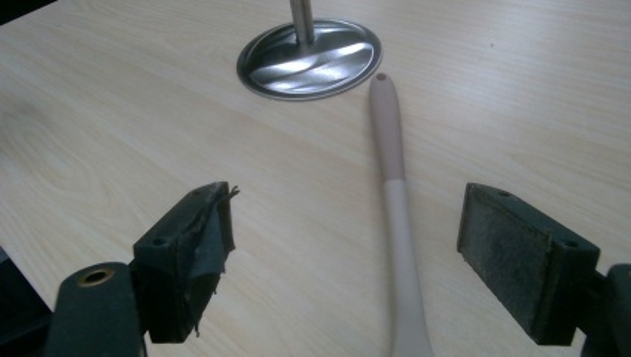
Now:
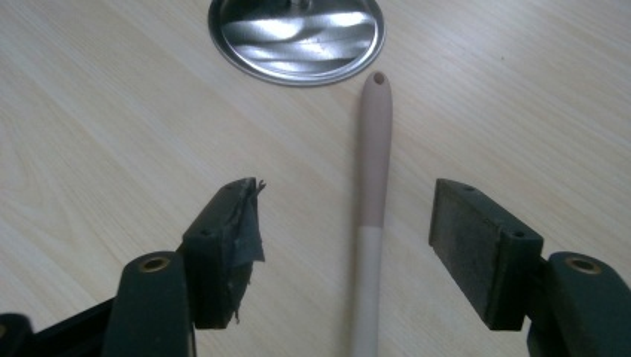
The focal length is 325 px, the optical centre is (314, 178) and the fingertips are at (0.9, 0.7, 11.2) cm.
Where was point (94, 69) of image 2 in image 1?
[153, 118]
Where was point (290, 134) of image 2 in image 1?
[313, 133]
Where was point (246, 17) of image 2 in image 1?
[267, 62]
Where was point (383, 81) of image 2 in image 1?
[384, 78]
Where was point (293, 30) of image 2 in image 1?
[306, 64]
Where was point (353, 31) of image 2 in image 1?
[356, 55]
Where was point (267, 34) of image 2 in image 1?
[284, 70]
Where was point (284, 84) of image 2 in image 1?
[303, 99]
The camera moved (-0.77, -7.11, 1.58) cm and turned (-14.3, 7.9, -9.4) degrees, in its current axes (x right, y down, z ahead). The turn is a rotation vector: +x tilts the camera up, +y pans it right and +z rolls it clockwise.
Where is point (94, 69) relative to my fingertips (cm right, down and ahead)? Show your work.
Match in image 1: (153, 118)
Lens distortion: small
Without the rotation = (153, 118) rotated by (14.3, -7.9, 9.4) degrees = (95, -17)
Shift in y = -17 − 69 = -86 px
Pixels from centre = -17 − 178 = -195 px
Depth = (focal length × move down − pixels from centre × move ahead) / shift = (325 × (-7.11) − (-195) × 1.58) / (-86) = (-2310.75 − (-308.1)) / (-86) = -2002.65 / (-86) = 23.3 cm
Right of the camera ≈ -16.0 cm
Down from the camera ≈ -7.9 cm
From the fingertips = (right, down, depth) − fingertips = (-16.0, -7.9, 23.3) − (0.9, 0.7, 11.2) = (-16.9, -8.6, 12.1) cm
Would closing now pinch that exact spot? no
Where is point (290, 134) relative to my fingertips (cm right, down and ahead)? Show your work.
Match in image 1: (313, 133)
Lens distortion: small
Without the rotation = (313, 133) rotated by (14.3, -7.9, 9.4) degrees = (281, 42)
Shift in y = 42 − 134 = -92 px
Pixels from centre = 42 − 178 = -136 px
Depth = (focal length × move down − pixels from centre × move ahead) / shift = (325 × (-7.11) − (-136) × 1.58) / (-92) = (-2310.75 − (-214.88)) / (-92) = -2095.87 / (-92) = 22.8 cm
Right of the camera = (x − centre x) × depth / focal length = (290 − 314) × 22.8 / 325 = -1.7 cm
Down from the camera = (y − centre y) × depth / focal length = (134 − 178) × 22.8 / 325 = -3.1 cm
From the fingertips = (right, down, depth) − fingertips = (-1.7, -3.1, 22.8) − (0.9, 0.7, 11.2) = (-2.6, -3.8, 11.6) cm
Would closing now pinch that exact spot? no
